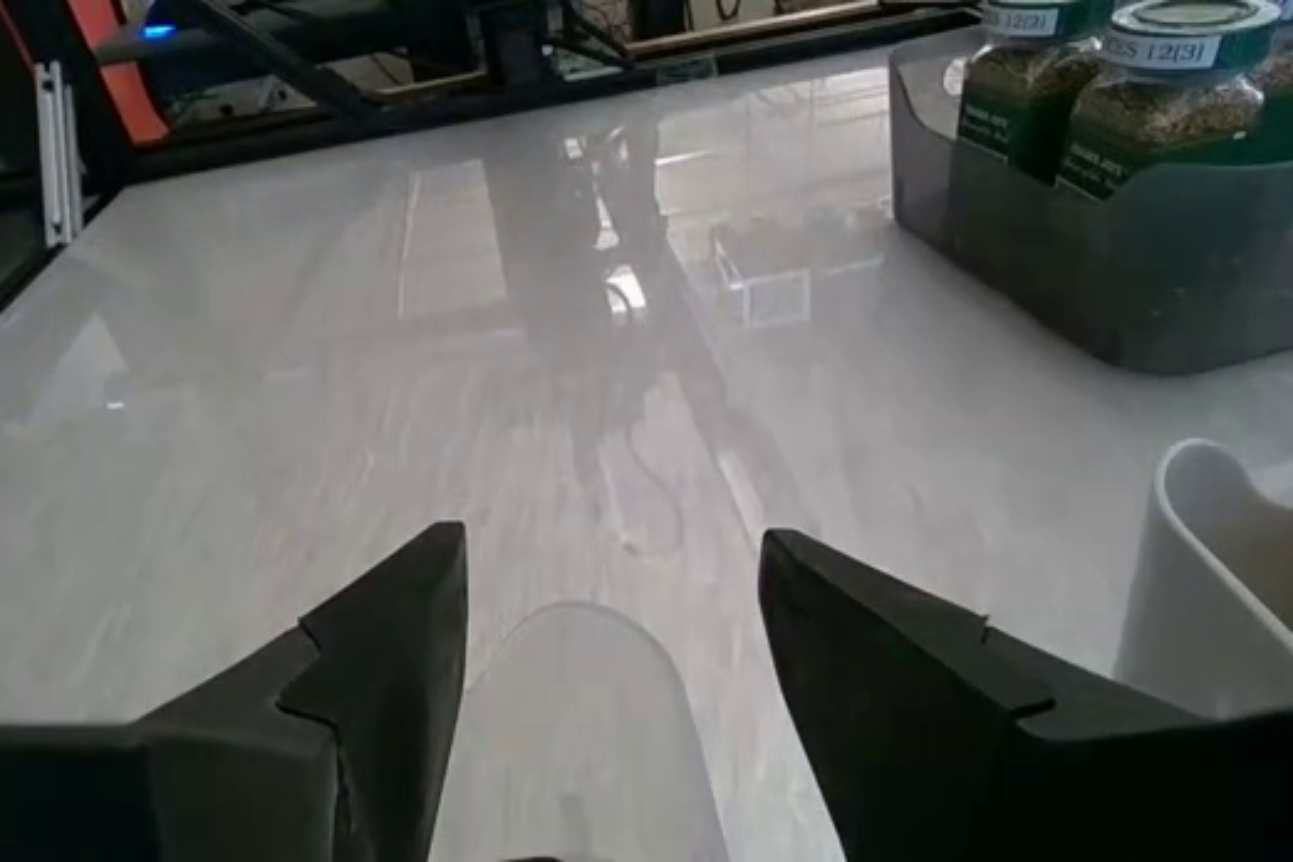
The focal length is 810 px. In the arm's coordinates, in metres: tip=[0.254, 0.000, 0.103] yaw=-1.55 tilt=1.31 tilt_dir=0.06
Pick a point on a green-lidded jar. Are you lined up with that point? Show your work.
Green-lidded jar: pixel (1172, 105)
Where the gripper would land if lowered vertically: below the picture
Error right in the picture ≈ 0.203 m
Error up in the picture ≈ 0.203 m
Picture right, in the arm's axes = (cos(yaw), sin(yaw)) = (cos(-1.55), sin(-1.55)) = (0.021, -1.000)
Picture up, in the arm's axes = (-sin(yaw), cos(yaw)) = (1.000, 0.021)
Move = error right × picture right + error up × picture up = 0.203 × (0.021, -1.000) + 0.203 × (1.000, 0.021) = (0.207, -0.199) m
Target = tip + move = (0.254, 0.000) + (0.207, -0.199) = (0.461, -0.199) m
Length of the move = √(0.207² + (-0.199)²) = 0.287 m
Lined up (within 0.02 m)? 0.287 ≥ 0.02, so no
